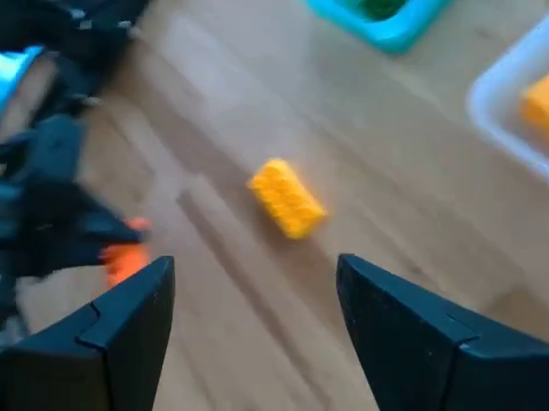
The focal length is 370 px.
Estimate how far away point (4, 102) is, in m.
0.634
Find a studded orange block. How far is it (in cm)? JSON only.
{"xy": [297, 211], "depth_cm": 30.3}
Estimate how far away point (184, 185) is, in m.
0.399
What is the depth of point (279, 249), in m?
0.330
